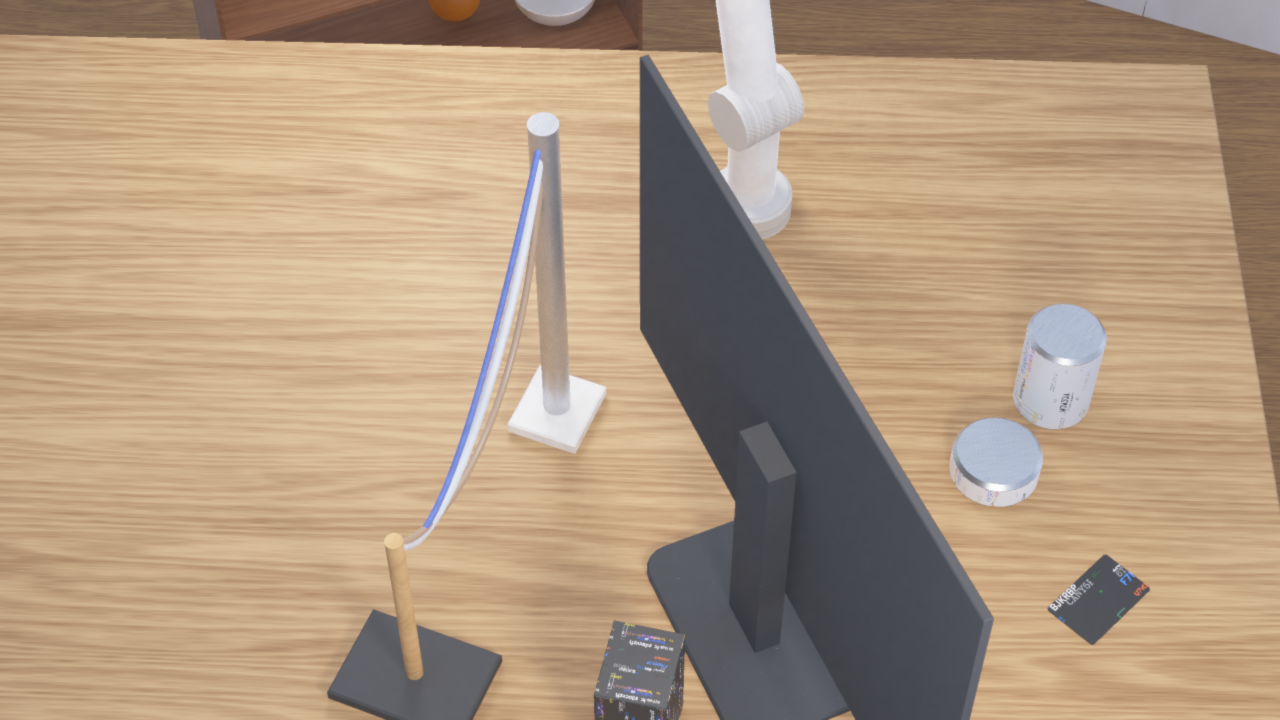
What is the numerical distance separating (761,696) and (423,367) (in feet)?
1.615

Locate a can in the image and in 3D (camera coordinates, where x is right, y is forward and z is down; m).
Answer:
(995, 462), at (0.333, 2.109, 0.096)

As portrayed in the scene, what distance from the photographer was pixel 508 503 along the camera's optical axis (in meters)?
2.123

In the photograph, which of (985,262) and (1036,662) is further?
(985,262)

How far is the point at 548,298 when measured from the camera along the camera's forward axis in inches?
79.74

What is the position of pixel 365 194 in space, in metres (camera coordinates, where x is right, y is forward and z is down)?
(-0.288, 2.360, -0.174)

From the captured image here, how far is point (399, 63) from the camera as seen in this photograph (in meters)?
2.478

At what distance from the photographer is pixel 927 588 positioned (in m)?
1.605

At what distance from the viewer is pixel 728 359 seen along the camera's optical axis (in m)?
1.888

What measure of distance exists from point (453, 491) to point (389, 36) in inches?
53.90

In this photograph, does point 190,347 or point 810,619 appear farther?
point 190,347

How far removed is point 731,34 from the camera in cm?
214.0

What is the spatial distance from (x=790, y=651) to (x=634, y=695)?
209 mm

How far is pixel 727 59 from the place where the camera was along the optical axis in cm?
216.8

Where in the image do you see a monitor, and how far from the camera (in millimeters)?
[792, 480], 1812 millimeters

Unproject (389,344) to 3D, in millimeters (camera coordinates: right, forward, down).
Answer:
(-249, 2239, -15)

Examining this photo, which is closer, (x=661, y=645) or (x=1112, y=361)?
(x=661, y=645)

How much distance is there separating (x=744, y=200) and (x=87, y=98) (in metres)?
0.733

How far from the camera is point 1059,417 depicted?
7.068 feet
